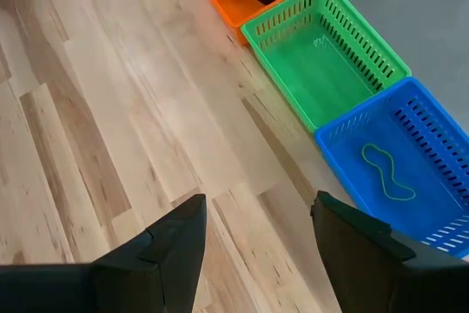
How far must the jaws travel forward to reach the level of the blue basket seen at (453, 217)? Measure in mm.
Roughly 147mm
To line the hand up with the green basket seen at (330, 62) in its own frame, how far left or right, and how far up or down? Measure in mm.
104mm right / 43mm up
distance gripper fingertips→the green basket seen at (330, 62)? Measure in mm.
Roughly 291mm
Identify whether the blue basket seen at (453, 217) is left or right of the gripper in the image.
Right
